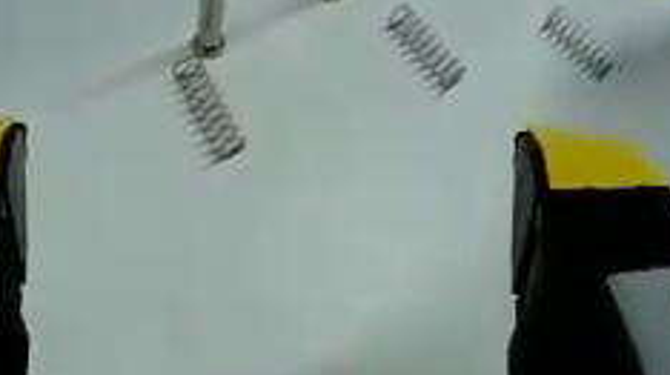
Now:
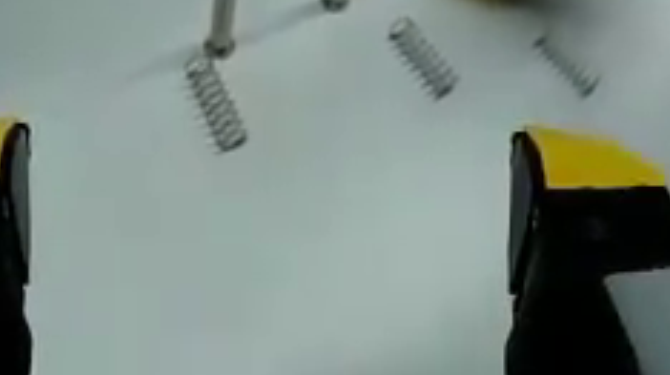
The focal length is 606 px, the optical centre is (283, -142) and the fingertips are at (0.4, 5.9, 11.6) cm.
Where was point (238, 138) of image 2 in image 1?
[234, 145]
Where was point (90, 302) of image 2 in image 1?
[86, 310]
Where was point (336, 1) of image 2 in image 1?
out of view
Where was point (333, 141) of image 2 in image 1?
[336, 143]
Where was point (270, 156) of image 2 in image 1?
[266, 159]
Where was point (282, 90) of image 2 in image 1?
[277, 88]
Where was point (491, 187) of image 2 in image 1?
[493, 177]
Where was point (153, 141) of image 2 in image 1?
[144, 148]
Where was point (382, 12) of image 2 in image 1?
[379, 0]
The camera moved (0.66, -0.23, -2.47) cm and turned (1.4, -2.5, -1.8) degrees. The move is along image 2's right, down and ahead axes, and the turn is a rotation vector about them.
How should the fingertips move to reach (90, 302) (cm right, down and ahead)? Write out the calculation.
Match in image 1: (86, 310)
Lens distortion: too large to triangulate
Depth by eye: about 19.4 cm
Right of the camera: about -8.1 cm
Down from the camera: about 18.5 cm
Offset = (right, down, depth) - fingertips = (-8.1, 18.5, 19.4) - (0.4, 5.9, 11.6) = (-8.5, 12.6, 7.8) cm
Between the fingers? no
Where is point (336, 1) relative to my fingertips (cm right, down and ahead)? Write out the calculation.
Match in image 1: out of view, so can't triangulate
Depth by eye: about 36.0 cm
Right of the camera: about 3.2 cm
Down from the camera: about 8.7 cm
Offset = (right, down, depth) - fingertips = (3.2, 8.7, 36.0) - (0.4, 5.9, 11.6) = (2.8, 2.8, 24.4) cm
Between the fingers? no
